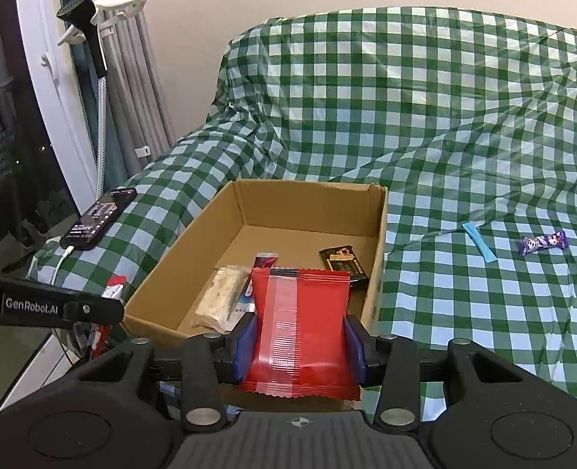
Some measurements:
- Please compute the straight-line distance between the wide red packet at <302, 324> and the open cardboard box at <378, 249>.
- About 270 mm.
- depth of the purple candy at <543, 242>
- Close to 466 mm.
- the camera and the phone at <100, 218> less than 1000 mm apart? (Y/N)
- Y.
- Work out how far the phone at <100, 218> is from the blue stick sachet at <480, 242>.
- About 636 mm apart.
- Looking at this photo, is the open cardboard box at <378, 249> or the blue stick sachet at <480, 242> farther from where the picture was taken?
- The farther one is the blue stick sachet.
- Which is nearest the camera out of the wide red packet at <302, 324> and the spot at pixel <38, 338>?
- Going with the wide red packet at <302, 324>.
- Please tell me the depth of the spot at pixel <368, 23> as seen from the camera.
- Its depth is about 635 mm.
